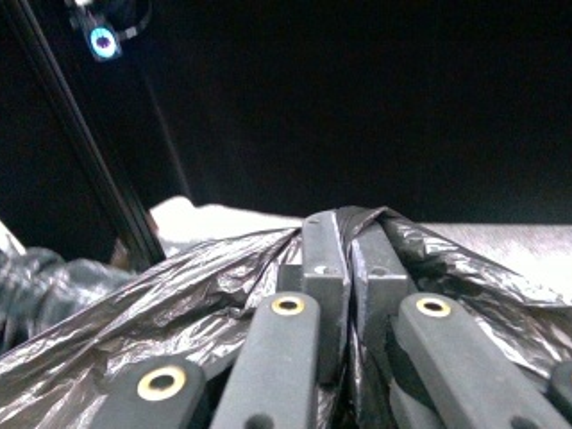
Prompt: Please report the distance between the lens and the point at (415, 127). Roughly is fine. Reply in plain English.
Response: In camera coordinates, the point at (415, 127) has a depth of 104 centimetres.

Prompt: Taking depth into account, what's the distance between the point at (170, 240) and the point at (272, 183)? Roughly is fine. Reply in plain English.
Response: The distance separating the point at (170, 240) and the point at (272, 183) is roughly 43 centimetres.

Prompt: Who's closer to the camera, the point at (170, 240) or the point at (127, 115)? Reply in plain English.
Response: In the depth comparison of the point at (170, 240) and the point at (127, 115), the closer one is the point at (127, 115).

Prompt: Find the real distance, not the image one, between the point at (374, 145) and the point at (127, 115). Roughly is fine. Reply in plain English.
Response: The distance from the point at (374, 145) to the point at (127, 115) is 73 centimetres.

Prompt: Work out which of the point at (272, 183) and the point at (415, 61) is closer to the camera. Reply in plain English.
Response: Comparing the point at (272, 183) with the point at (415, 61), the nearer to the camera is the point at (415, 61).

Prompt: The point at (374, 145) is less than 170 centimetres from camera, true? (Y/N)
Response: Y

